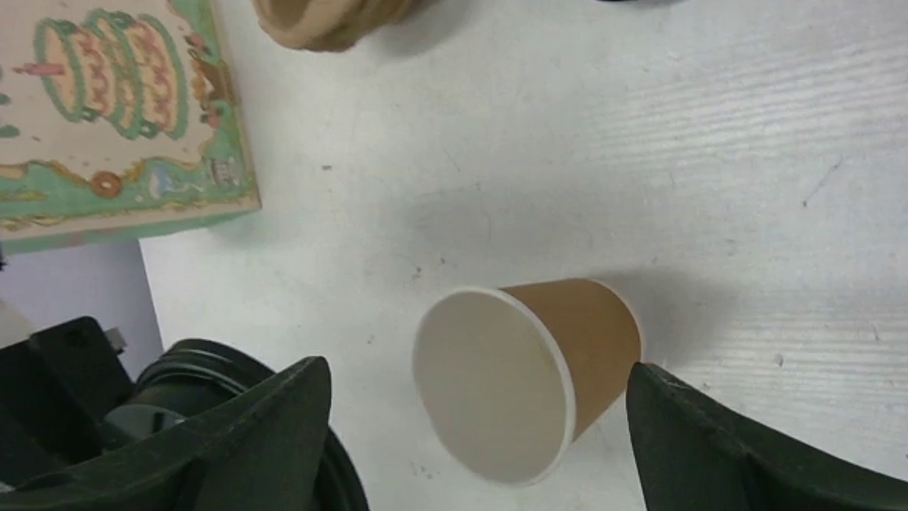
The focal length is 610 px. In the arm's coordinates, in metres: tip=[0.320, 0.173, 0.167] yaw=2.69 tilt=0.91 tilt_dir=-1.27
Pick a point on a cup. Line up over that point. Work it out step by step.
Cup: at (519, 365)
Going straight down, the gripper lands at: (720, 272)
Offset right in the image ≈ -0.082 m
Offset up in the image ≈ -0.054 m
Image right, in the arm's axes = (cos(yaw), sin(yaw)) = (cos(2.69), sin(2.69)) = (-0.900, 0.436)
Image up, in the arm's axes = (-sin(yaw), cos(yaw)) = (-0.436, -0.900)
Move = offset right * image right + offset up * image up = -0.082 * (-0.900, 0.436) + (-0.054) * (-0.436, -0.900) = (0.097, 0.013) m
New position = tip + move = (0.320, 0.173) + (0.097, 0.013) = (0.417, 0.186) m
Length of the move = sqrt(0.097^2 + 0.013^2) = 0.098 m
Lined up to begin with (within 0.02 m)? 0.098 >= 0.02, so no
